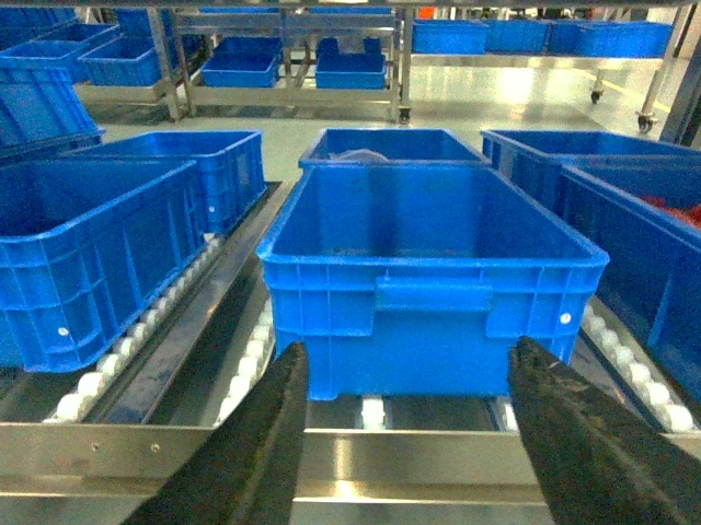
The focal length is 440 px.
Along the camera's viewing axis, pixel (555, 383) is 0.08 m out.
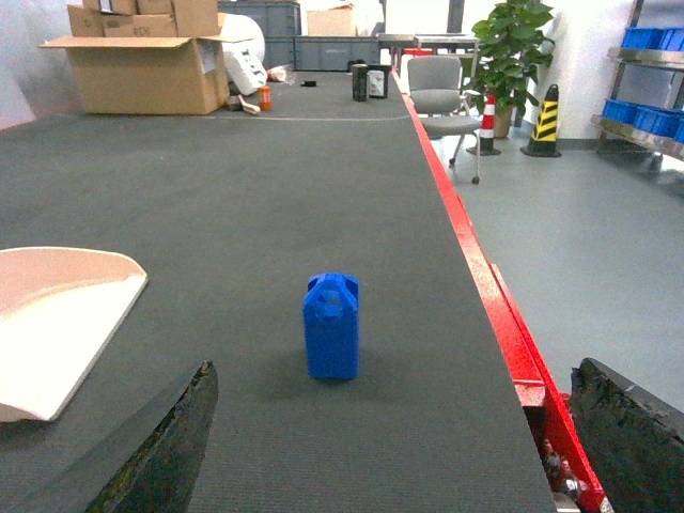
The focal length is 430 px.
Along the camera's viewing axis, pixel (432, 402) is 0.37 m out.
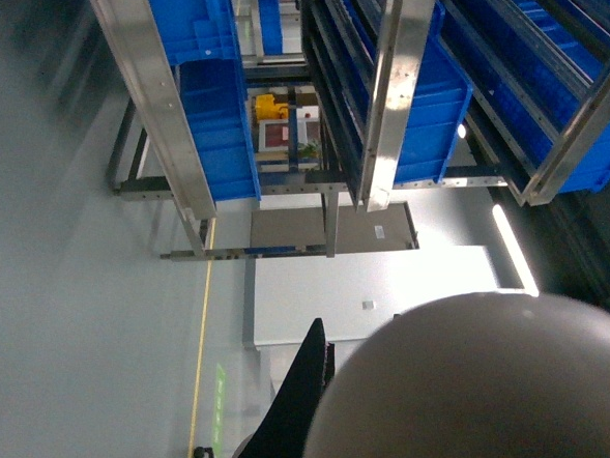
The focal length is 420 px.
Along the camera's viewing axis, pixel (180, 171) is 1.18 m out.
